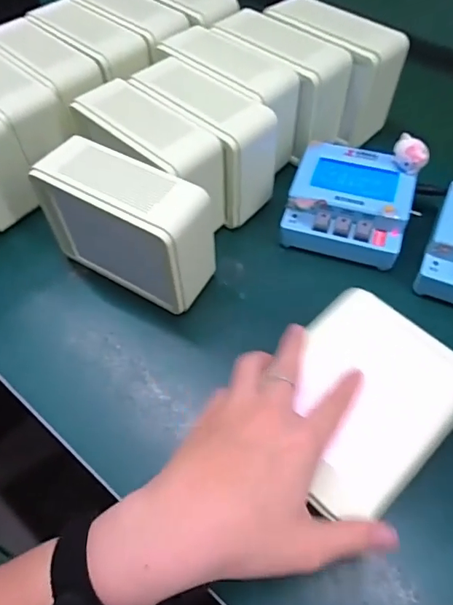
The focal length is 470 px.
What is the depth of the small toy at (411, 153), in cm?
41.3
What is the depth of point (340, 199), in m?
0.406
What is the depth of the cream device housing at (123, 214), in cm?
39.4
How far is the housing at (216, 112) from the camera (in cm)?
44.2
